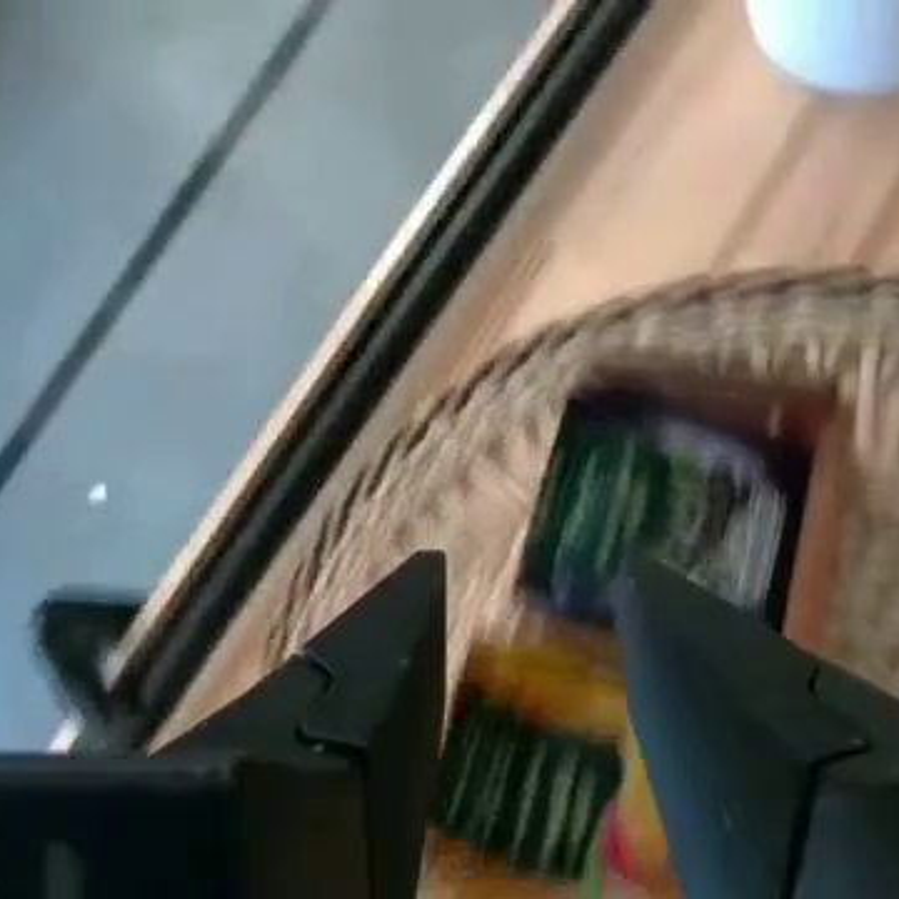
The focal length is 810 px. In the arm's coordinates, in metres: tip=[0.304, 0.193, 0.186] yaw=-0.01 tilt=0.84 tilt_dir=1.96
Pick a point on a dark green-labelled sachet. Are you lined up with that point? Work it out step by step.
Dark green-labelled sachet: pixel (655, 510)
Where the gripper would land if lowered vertically: (721, 713)
Offset right in the picture ≈ -0.004 m
Offset up in the picture ≈ 0.050 m
Picture right, in the arm's axes = (cos(yaw), sin(yaw)) = (cos(-0.01), sin(-0.01)) = (1.000, -0.010)
Picture up, in the arm's axes = (-sin(yaw), cos(yaw)) = (0.010, 1.000)
Move = offset right × picture right + offset up × picture up = -0.004 × (1.000, -0.010) + 0.050 × (0.010, 1.000) = (-0.004, 0.050) m
Goal = tip + move = (0.304, 0.193) + (-0.004, 0.050) = (0.300, 0.243) m
Distance to move = √((-0.004)² + 0.050²) = 0.050 m
Lined up (within 0.02 m)? 0.050 ≥ 0.02, so no
